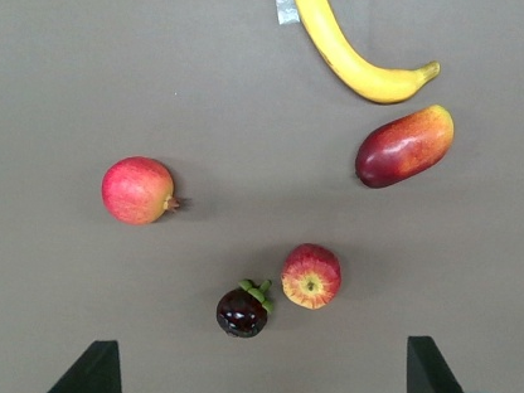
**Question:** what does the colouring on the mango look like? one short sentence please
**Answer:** it's mostly dark red, blending into orange and yellow toward one end.

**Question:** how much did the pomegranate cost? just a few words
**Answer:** can't tell from the photo

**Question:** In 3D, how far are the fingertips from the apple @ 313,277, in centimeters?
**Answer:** 38.7 centimeters

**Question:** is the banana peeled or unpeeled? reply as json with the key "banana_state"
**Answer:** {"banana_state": "unpeeled"}

